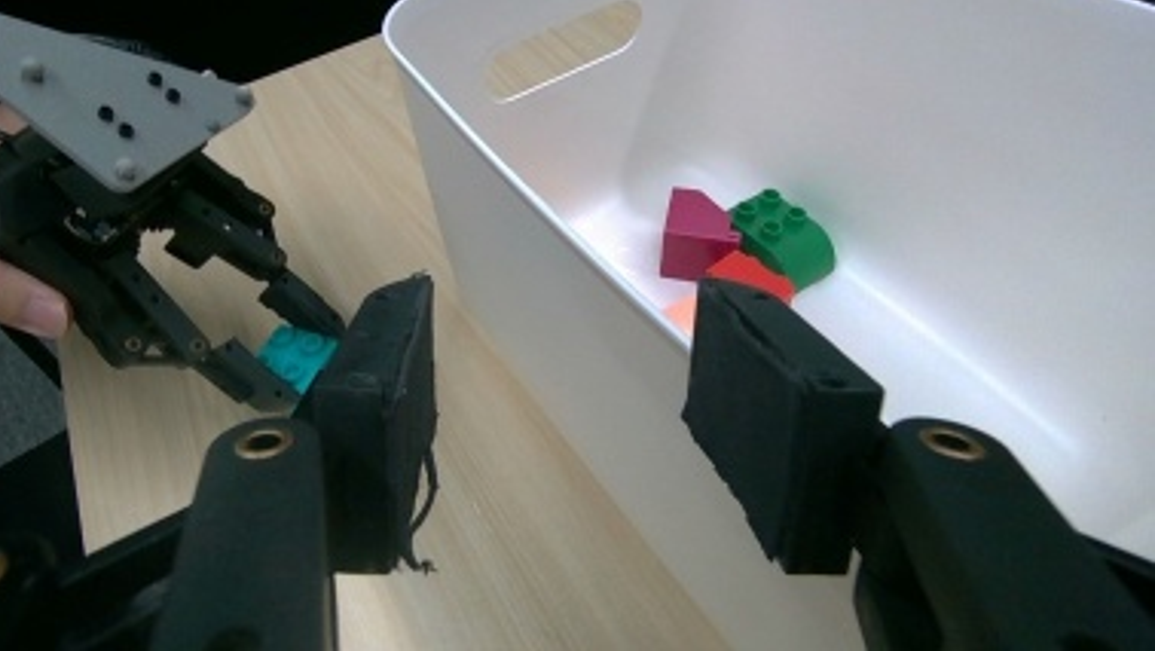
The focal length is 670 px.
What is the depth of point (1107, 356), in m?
0.233
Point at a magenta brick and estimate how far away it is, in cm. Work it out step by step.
Location: (698, 233)
Edges: (664, 233), (737, 233)
Apparent span = 737 - 664 = 73 px
True span ≈ 3.3 cm
Depth = focal length * true span / apparent span = 670 * 3.3 / 73 = 30.3 cm
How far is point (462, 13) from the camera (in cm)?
25.3
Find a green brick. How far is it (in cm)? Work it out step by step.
Location: (786, 236)
Edges: (739, 203), (829, 272)
Apparent span = sqrt((829 - 739)^2 + (272 - 203)^2) = 113 px
True span ≈ 5.2 cm
Depth = focal length * true span / apparent span = 670 * 5.2 / 113 = 30.8 cm
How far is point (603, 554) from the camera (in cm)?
24.7
